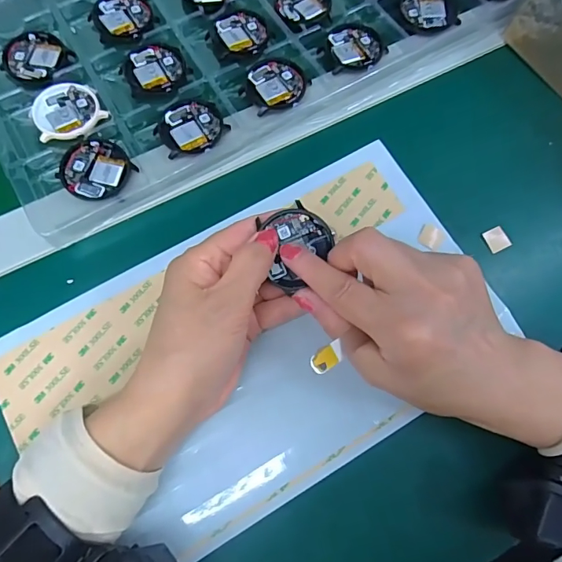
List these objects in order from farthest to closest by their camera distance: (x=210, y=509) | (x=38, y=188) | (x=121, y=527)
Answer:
(x=38, y=188), (x=210, y=509), (x=121, y=527)

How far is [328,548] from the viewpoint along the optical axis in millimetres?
254

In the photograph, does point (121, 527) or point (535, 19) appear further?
point (535, 19)

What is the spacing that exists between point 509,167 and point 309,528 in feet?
0.890

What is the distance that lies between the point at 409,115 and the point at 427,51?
0.178 ft

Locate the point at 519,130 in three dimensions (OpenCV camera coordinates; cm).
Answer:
(17.7, -11.2, 32.5)

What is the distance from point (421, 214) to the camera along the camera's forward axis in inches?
11.97

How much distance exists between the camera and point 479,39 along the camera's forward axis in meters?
0.341

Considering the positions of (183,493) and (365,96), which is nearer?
(183,493)

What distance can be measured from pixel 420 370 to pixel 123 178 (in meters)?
0.224

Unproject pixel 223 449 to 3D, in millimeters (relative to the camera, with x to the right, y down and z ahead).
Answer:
(-34, 100, 264)

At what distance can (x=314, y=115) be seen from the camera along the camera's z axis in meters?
0.316

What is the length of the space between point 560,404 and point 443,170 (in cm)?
16.8

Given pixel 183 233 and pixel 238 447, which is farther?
pixel 183 233

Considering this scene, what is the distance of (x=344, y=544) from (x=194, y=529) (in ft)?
0.278

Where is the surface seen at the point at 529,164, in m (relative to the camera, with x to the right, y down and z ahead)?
(0.177, -0.083, 0.312)

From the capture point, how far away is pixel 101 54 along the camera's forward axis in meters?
0.323

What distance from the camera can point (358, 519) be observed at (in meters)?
0.257

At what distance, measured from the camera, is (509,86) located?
0.335 meters

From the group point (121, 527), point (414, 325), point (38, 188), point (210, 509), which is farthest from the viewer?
point (38, 188)

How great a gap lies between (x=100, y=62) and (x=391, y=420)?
0.320m

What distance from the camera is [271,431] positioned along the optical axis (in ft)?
0.878

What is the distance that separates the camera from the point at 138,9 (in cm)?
33.9
